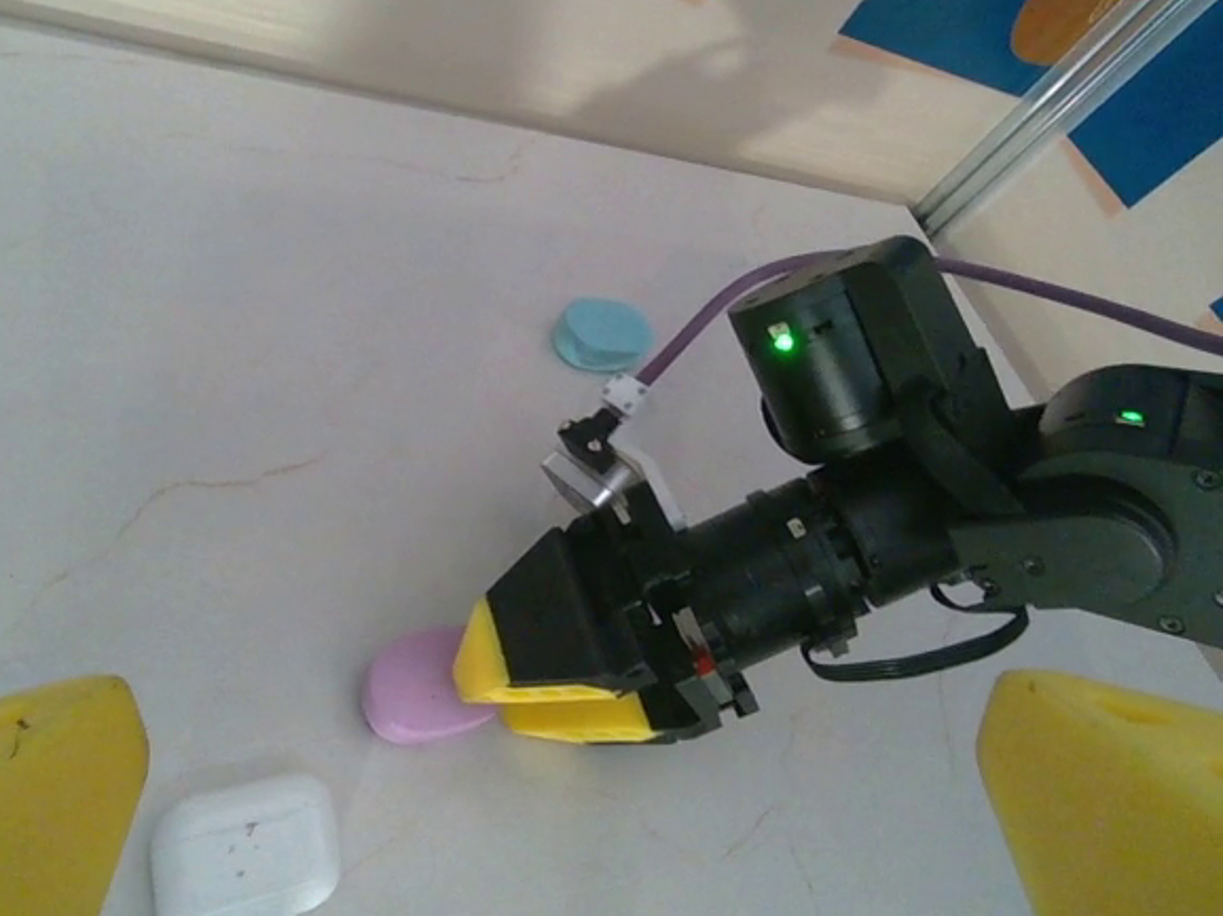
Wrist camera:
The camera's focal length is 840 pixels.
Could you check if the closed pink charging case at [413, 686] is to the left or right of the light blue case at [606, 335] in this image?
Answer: left
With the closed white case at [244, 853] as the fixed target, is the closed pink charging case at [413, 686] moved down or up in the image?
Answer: down
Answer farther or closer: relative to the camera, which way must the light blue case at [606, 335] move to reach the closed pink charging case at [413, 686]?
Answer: closer
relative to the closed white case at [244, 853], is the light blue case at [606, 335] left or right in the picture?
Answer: right
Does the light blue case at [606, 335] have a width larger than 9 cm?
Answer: no
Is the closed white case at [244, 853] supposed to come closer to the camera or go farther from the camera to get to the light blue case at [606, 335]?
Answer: farther
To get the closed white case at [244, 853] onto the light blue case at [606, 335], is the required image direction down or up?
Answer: up
